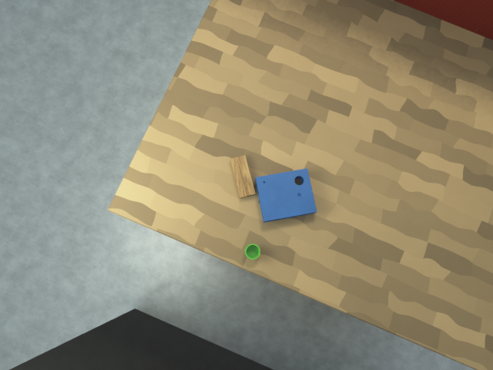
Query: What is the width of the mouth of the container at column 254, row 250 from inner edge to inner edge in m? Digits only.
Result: 0.027
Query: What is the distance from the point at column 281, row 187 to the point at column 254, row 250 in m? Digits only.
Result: 0.144
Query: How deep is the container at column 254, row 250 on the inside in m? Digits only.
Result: 0.016
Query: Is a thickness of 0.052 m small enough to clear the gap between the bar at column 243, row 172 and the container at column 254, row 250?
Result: yes
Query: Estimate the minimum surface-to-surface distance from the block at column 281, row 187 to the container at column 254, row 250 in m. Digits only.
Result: 0.050
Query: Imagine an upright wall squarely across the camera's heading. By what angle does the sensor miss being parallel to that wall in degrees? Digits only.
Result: 79
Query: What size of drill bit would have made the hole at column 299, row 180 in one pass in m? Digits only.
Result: 0.020
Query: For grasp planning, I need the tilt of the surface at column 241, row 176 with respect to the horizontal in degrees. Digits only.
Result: 0
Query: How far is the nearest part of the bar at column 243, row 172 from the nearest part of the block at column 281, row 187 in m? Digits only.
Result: 0.006
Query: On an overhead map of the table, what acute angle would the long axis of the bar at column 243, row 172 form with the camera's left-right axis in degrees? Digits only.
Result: 75
